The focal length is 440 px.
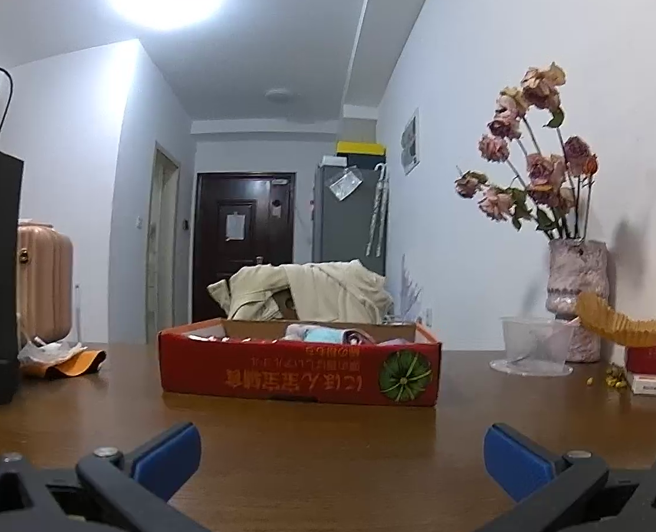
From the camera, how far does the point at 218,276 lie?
4957mm

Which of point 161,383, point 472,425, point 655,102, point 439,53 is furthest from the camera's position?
point 439,53

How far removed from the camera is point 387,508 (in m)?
0.233

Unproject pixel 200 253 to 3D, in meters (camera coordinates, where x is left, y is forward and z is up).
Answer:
(1.474, 4.964, 0.165)

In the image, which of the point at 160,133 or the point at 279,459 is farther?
the point at 160,133

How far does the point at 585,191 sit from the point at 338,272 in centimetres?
82.3

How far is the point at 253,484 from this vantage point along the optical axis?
0.263 metres

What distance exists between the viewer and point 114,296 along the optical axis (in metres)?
2.885

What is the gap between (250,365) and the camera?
0.476 m

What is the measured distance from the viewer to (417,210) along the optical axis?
2.455 meters

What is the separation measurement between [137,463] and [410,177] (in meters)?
2.695

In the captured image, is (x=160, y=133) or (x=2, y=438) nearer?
(x=2, y=438)

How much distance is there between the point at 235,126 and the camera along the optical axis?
476.4 centimetres

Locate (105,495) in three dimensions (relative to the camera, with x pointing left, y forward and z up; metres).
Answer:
(0.042, 0.065, -0.041)

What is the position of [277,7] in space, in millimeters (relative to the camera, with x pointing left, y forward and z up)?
(354, 2619, 1789)

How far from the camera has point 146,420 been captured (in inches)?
14.98

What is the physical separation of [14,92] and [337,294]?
335.7 centimetres

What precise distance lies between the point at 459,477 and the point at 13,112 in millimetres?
3901

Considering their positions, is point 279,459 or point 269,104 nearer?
point 279,459

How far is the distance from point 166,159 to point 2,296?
12.516 feet

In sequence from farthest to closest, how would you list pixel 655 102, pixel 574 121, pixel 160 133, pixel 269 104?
1. pixel 269 104
2. pixel 160 133
3. pixel 574 121
4. pixel 655 102

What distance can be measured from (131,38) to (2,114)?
4.110 ft

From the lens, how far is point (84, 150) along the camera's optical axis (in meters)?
2.774
